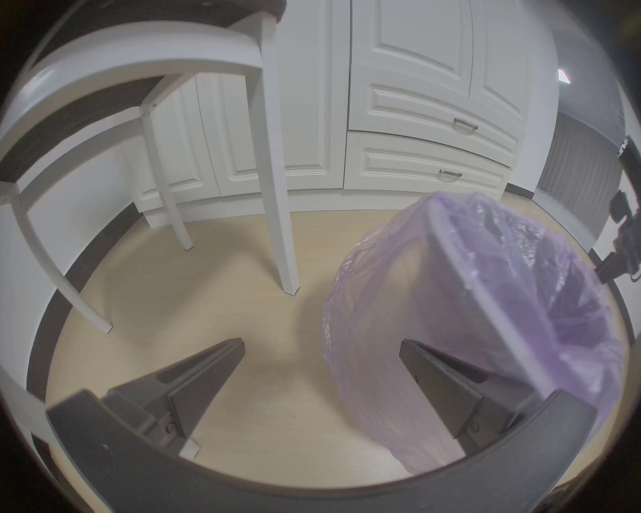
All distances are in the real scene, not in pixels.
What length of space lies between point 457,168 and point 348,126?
43.6 centimetres

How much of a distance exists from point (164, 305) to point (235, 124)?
0.490m

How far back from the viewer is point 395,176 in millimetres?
511

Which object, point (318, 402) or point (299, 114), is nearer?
point (318, 402)

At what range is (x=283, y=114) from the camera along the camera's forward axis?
1.209ft

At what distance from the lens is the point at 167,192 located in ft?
1.081

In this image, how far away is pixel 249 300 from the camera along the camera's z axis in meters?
0.328

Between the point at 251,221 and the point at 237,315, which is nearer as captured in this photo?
the point at 237,315

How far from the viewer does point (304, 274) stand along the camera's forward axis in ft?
1.248

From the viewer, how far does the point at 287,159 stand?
457mm

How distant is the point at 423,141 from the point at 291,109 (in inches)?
15.88

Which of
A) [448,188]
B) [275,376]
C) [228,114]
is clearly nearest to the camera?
[275,376]

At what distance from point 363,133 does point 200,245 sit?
578 mm

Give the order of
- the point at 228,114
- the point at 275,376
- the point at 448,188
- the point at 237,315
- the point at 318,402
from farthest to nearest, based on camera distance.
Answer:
1. the point at 448,188
2. the point at 228,114
3. the point at 237,315
4. the point at 275,376
5. the point at 318,402

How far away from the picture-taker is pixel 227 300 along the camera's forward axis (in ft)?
1.070

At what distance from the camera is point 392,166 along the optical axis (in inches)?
19.13

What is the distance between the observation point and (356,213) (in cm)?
58.5

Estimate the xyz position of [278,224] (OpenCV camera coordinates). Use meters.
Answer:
(-0.056, -0.045, 0.231)

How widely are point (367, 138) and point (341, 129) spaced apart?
0.266ft

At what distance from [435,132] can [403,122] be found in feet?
0.394

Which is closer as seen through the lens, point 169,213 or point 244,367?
point 244,367

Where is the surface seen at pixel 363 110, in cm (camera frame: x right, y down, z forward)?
(11.7, -39.3, 37.0)

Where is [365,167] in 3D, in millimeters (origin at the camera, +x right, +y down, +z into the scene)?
(142, -278, 489)
